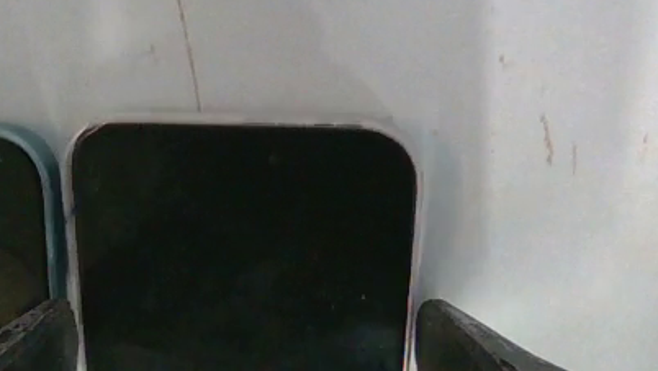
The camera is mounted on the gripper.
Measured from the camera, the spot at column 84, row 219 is 14.3 cm away.
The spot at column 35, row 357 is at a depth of 11.7 cm.
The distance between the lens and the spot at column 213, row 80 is 14.3 cm.
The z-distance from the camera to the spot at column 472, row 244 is 14.8 cm.
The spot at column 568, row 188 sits 14.5 cm from the camera.
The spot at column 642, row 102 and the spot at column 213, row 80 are 8.2 cm apart.
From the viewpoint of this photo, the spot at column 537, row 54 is 14.0 cm away.
